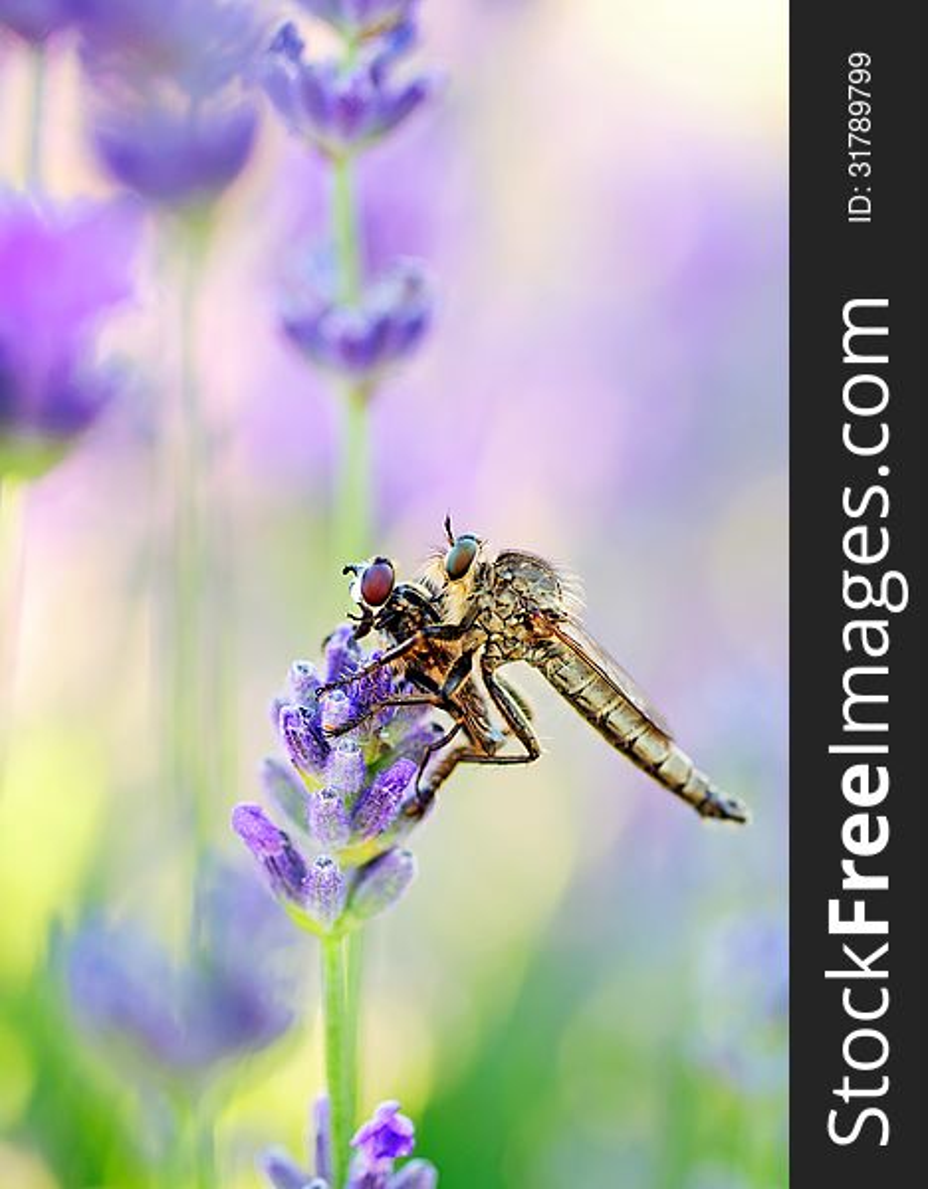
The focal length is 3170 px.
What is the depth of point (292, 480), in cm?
19.7
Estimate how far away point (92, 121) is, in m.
0.148
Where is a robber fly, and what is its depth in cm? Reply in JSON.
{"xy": [562, 658], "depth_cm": 15.1}
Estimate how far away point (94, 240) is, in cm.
14.3
